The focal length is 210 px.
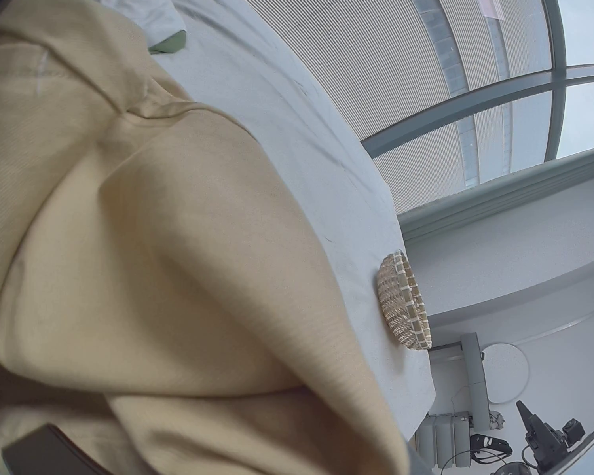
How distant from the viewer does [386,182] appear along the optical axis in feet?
4.860

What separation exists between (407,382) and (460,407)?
2.173 meters

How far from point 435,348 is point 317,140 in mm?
2399

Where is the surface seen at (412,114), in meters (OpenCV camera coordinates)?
(0.727, -0.837, 1.125)

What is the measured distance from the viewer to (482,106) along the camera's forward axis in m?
0.851

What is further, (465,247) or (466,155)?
(465,247)

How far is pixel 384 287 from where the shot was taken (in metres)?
0.426

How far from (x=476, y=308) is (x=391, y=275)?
1.819m

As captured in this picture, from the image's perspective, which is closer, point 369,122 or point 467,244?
point 369,122

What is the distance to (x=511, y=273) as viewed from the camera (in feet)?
3.752

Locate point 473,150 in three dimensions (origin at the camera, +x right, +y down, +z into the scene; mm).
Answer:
(1241, -684, 1111)

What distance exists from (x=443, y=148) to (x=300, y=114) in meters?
1.250

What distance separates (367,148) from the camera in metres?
1.297

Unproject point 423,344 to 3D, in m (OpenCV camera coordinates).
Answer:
(0.277, 0.234, 0.363)

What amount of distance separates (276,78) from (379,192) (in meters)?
0.757

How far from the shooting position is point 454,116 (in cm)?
96.6

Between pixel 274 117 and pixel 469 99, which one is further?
pixel 469 99

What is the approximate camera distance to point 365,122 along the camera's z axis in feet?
4.004

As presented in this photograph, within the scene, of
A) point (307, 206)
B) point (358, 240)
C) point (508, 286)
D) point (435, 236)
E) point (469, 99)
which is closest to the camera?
point (307, 206)

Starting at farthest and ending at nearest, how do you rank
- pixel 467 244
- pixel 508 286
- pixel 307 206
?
pixel 467 244 → pixel 508 286 → pixel 307 206

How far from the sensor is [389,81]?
0.980 metres

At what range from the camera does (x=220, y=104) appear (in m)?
0.265

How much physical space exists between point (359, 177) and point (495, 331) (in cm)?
235.4
